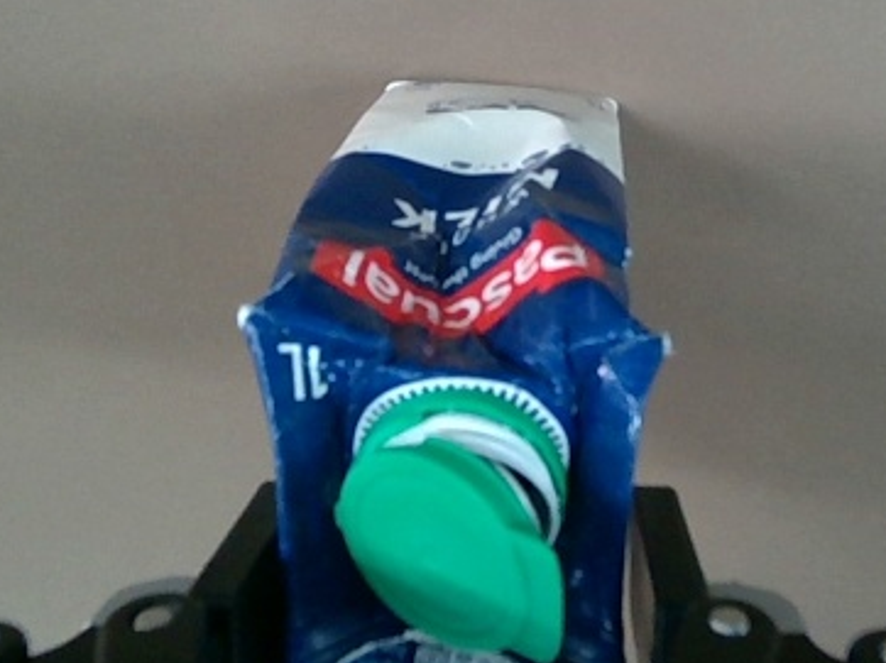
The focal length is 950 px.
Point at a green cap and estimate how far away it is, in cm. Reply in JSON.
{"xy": [441, 529], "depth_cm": 12.0}
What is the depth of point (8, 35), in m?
0.304
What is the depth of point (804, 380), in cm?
32.9
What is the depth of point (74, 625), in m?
0.364
